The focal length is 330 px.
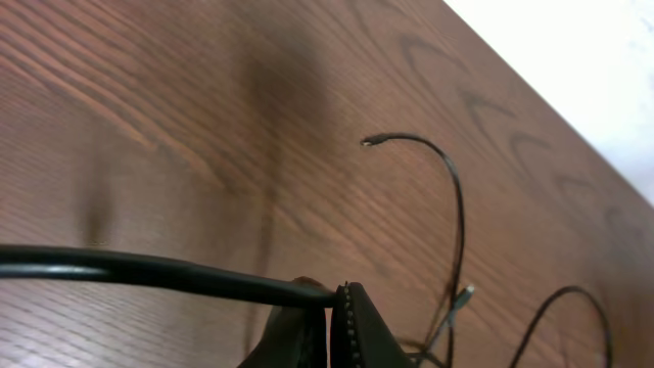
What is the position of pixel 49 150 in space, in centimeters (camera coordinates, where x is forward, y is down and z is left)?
(22.2, -2.3, 19.0)

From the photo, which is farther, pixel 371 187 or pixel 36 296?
pixel 371 187

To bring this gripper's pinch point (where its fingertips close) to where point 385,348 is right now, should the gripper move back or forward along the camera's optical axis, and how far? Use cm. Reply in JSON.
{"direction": "back", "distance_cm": 3.5}

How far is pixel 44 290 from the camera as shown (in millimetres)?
211

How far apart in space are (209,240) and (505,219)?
0.356 meters

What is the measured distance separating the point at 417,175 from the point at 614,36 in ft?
0.939

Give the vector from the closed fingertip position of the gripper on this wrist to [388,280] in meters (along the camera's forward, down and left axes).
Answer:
(0.234, 0.062, -0.059)

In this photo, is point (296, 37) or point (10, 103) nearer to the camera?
point (10, 103)

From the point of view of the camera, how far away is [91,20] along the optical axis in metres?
0.245

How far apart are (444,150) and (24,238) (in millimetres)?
383

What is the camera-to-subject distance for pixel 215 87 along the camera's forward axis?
280mm

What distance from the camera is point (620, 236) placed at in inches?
21.60

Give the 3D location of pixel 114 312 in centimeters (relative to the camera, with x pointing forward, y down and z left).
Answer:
(22.7, 8.8, 14.8)

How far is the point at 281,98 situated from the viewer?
0.306 metres

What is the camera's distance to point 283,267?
0.284 metres

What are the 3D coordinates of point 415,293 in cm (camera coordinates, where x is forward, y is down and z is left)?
(34.2, 11.3, -8.8)

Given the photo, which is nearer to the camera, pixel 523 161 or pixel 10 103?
pixel 10 103

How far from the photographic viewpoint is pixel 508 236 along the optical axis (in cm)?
42.0

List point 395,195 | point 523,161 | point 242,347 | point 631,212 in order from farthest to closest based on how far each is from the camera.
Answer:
1. point 631,212
2. point 523,161
3. point 395,195
4. point 242,347

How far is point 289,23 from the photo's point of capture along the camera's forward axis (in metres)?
0.321

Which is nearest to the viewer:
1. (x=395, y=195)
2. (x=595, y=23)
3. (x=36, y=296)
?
(x=36, y=296)

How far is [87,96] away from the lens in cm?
23.7

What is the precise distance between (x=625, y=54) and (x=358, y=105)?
33.9cm

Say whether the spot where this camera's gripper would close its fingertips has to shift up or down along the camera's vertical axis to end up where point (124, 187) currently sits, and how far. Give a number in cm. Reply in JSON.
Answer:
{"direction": "up", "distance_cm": 3.2}

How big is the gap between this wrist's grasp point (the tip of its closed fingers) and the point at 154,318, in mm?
199

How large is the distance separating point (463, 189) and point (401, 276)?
136mm

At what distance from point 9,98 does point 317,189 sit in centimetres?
22.8
